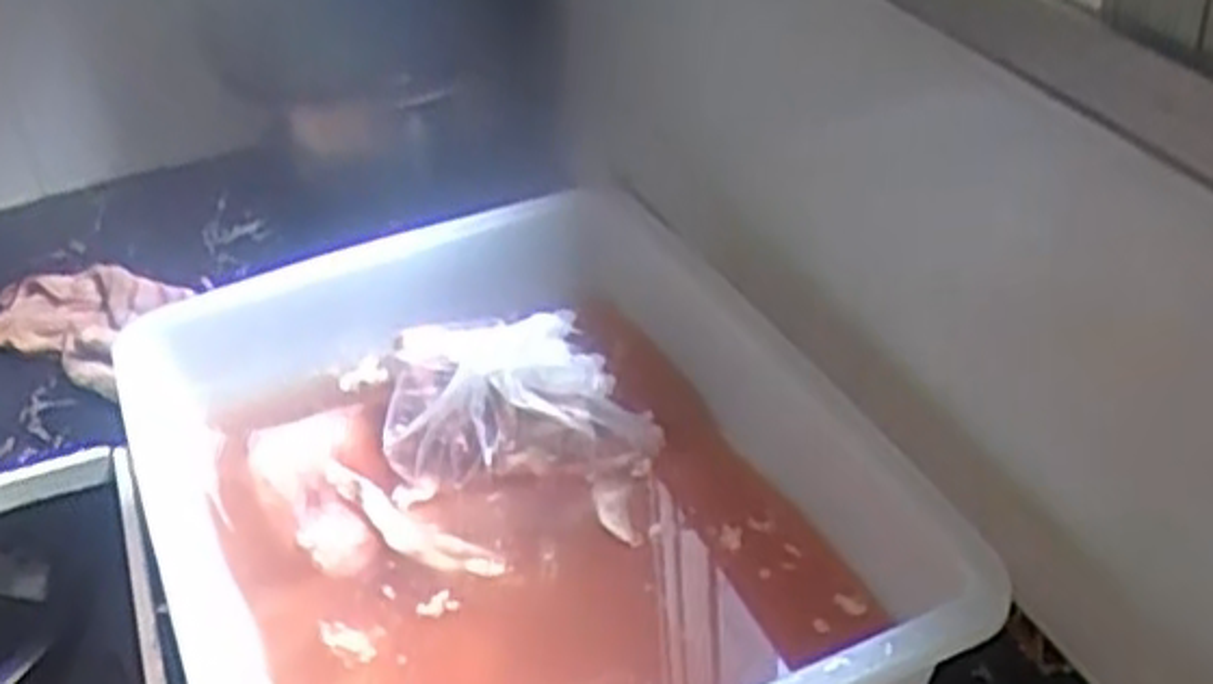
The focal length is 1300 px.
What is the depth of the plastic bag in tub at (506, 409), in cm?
82.1
